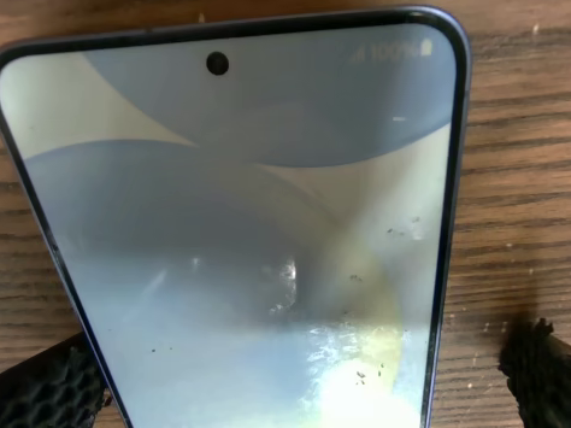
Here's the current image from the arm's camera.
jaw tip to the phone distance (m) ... 0.054
